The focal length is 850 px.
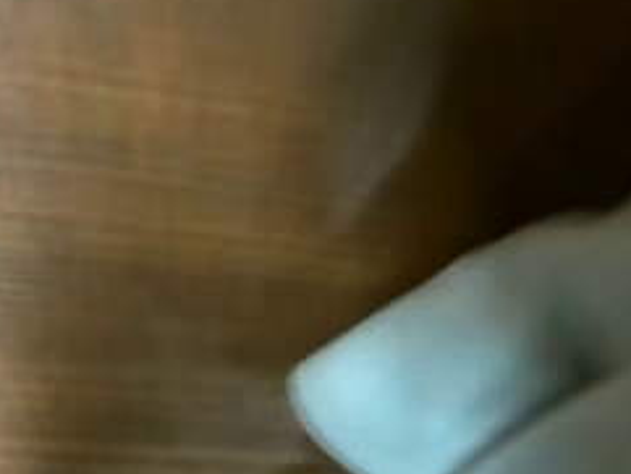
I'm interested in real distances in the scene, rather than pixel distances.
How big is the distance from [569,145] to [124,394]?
55 mm

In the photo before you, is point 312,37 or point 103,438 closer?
point 312,37

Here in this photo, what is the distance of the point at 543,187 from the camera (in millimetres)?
92

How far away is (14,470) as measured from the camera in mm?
99

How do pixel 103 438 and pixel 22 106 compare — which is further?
pixel 103 438

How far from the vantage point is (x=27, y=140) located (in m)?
0.077

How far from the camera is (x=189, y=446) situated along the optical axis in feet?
0.337

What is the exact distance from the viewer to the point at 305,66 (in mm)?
79

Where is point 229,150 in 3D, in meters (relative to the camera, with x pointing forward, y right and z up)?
(0.082, -0.009, 0.008)

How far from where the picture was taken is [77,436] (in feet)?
0.323

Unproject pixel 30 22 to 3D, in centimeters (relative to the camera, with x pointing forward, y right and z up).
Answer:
(7.2, -2.5, 1.9)

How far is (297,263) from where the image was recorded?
3.59 inches

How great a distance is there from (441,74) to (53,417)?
0.188 ft

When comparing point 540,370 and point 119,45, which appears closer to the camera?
point 119,45

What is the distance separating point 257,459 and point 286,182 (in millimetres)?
40

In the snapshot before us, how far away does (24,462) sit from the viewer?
0.325ft

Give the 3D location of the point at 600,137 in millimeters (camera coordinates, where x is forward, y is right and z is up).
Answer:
(90, 29, 10)

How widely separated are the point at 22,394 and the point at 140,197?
29 mm

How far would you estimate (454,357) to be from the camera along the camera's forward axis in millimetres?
100

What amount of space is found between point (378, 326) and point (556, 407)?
0.082 ft
